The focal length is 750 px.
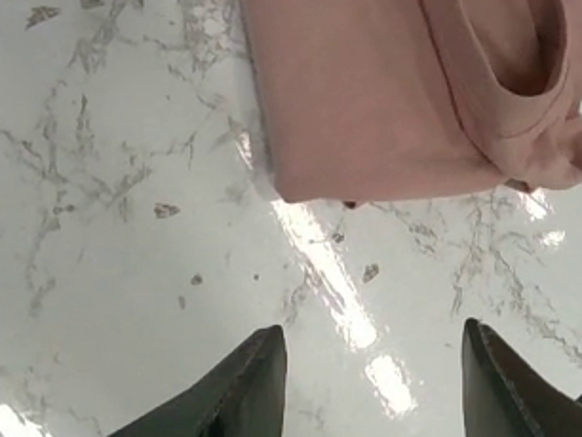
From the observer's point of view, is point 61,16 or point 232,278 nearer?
point 61,16

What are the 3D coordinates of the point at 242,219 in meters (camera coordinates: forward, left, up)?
(0.345, 0.021, -0.001)

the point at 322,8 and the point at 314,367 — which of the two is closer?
the point at 322,8

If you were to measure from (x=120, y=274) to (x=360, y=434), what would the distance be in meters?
0.14

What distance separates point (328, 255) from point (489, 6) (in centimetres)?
14.1

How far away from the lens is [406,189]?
0.34 m

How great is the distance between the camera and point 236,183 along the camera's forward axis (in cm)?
34.3

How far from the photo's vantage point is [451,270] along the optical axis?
1.262 feet

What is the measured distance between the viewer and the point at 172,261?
33.4cm

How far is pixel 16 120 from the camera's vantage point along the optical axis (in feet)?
1.02

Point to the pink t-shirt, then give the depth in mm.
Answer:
(368, 38), 326 mm

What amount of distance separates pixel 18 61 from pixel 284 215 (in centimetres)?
12.8

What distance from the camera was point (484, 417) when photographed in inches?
4.50

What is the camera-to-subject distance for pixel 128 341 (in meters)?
0.33

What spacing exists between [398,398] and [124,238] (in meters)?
0.16

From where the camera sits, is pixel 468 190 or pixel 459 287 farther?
pixel 459 287

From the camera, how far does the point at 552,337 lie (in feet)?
1.35

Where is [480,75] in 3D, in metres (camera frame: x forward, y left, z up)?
(0.332, -0.085, 0.065)
